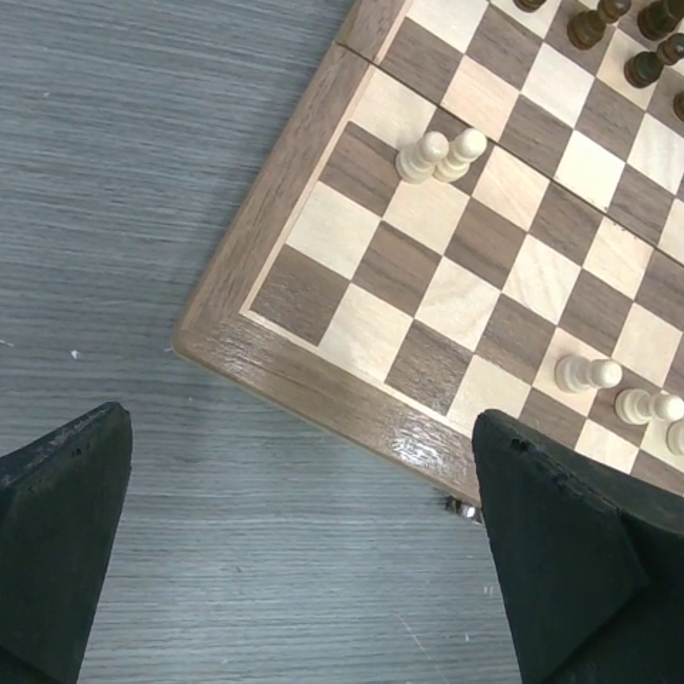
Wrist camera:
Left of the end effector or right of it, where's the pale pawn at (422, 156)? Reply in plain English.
Right for the pale pawn at (422, 156).
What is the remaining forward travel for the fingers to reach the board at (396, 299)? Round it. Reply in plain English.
10cm or so.
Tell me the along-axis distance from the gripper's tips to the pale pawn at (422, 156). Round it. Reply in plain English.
13cm from the fingertips.
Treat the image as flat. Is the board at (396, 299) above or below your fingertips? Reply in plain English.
In the image, the board at (396, 299) is above the fingertips.
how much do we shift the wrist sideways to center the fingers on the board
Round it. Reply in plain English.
From here, 4cm right.
